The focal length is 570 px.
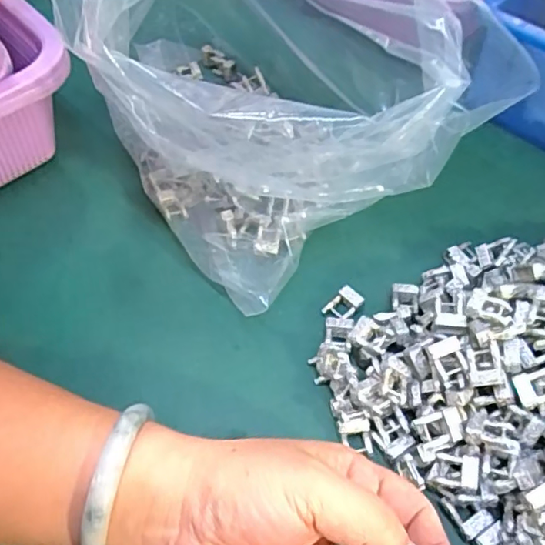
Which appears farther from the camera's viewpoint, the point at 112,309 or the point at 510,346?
the point at 112,309

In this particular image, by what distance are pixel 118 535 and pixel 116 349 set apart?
0.419 feet

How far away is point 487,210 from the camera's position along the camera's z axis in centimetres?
40.1

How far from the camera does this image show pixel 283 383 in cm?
32.5

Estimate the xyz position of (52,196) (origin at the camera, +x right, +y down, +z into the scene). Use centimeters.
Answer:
(-15.6, -5.4, 40.2)

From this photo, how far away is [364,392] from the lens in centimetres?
29.8

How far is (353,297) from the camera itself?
347 mm

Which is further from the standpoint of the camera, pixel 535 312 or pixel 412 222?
pixel 412 222

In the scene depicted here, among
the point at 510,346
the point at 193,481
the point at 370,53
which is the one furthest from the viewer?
the point at 370,53

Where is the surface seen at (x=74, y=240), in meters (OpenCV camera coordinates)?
(-0.133, -0.021, 0.379)

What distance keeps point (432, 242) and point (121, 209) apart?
216 mm

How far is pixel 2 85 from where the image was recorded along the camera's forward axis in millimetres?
331

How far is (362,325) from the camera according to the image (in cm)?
32.0

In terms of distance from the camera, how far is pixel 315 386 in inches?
12.70

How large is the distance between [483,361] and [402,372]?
1.64 inches

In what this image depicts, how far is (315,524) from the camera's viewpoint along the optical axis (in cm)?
20.5

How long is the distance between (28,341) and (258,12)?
0.26m

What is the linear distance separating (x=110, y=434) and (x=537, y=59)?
0.36m

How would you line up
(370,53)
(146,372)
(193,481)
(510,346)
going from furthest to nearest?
(370,53) > (146,372) > (510,346) > (193,481)

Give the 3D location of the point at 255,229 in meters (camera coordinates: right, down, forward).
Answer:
(-0.011, -0.028, 0.377)

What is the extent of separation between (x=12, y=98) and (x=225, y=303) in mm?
174

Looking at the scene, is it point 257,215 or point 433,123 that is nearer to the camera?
point 433,123

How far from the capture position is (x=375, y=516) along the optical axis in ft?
0.67
